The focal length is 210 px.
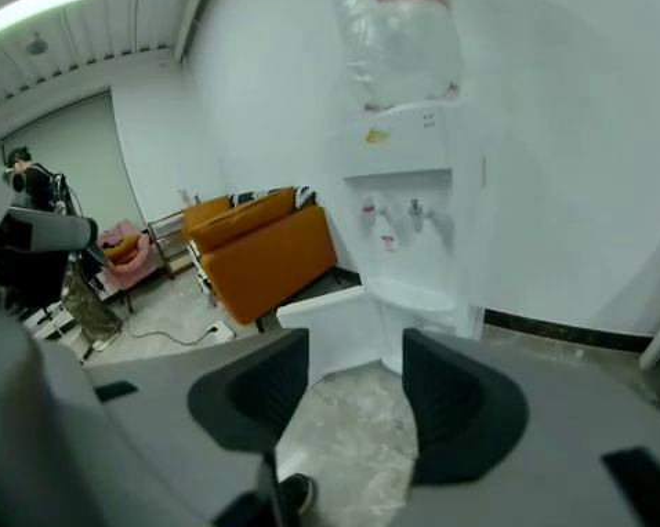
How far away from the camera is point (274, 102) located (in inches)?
39.60

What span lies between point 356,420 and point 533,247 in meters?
0.82

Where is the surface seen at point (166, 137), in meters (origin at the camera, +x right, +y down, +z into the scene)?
(-2.139, -1.495, 2.005)

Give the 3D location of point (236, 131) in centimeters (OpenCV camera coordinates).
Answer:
(-82.3, -108.4, 148.7)

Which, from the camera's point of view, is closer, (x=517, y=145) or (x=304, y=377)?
(x=304, y=377)

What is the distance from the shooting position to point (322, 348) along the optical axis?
750 millimetres

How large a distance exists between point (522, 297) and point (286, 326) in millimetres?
842

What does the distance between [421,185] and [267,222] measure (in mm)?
836

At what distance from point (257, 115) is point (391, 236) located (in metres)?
1.35

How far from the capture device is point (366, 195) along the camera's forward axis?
1.434 ft

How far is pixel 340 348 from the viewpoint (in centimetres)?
76.0

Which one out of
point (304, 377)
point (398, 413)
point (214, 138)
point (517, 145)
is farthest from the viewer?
point (214, 138)

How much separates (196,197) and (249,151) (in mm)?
1434

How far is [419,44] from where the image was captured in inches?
9.08

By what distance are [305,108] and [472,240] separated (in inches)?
39.26

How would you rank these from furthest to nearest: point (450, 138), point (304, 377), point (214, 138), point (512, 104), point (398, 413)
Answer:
point (214, 138), point (398, 413), point (512, 104), point (450, 138), point (304, 377)

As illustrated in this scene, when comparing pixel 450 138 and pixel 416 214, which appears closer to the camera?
pixel 450 138

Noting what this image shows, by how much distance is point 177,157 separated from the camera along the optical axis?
7.098 feet

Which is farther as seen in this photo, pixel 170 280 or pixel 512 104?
pixel 170 280

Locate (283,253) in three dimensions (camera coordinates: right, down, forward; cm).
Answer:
(-23.9, -5.0, 107.4)

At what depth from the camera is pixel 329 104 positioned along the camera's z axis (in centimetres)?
76.1

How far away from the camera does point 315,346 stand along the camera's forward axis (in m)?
0.74

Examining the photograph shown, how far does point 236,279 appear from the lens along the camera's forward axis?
0.94 metres
